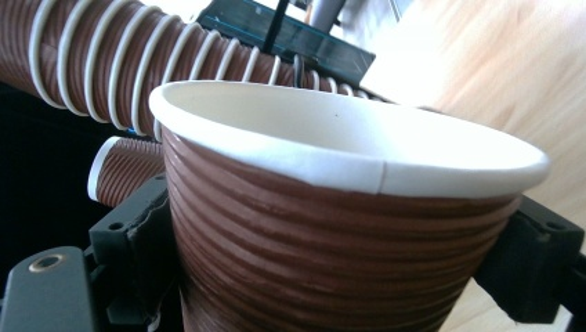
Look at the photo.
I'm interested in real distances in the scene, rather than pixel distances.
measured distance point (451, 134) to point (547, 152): 9.8 cm
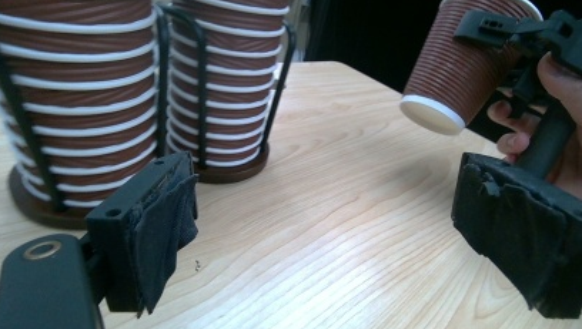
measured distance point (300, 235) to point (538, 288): 17.8 cm
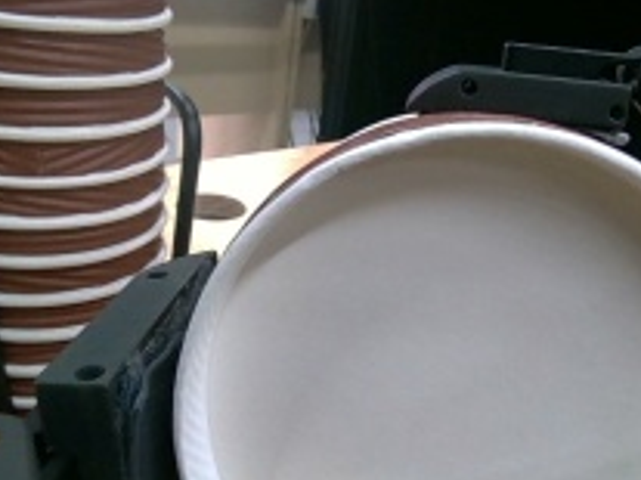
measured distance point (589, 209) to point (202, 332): 5.0 cm
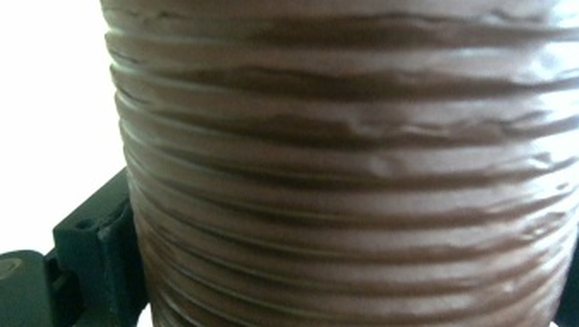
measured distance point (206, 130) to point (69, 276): 4.0 cm
